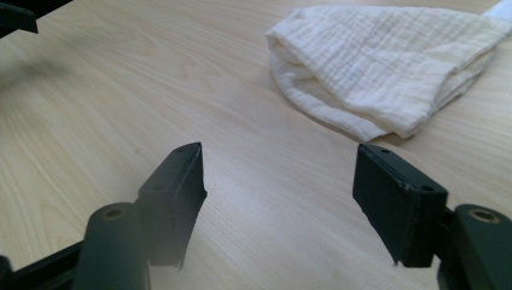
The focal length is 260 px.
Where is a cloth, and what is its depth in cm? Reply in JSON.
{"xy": [373, 67], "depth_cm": 20.9}
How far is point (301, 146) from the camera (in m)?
0.20
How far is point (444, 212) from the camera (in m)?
0.07
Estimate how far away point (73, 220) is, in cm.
19.4
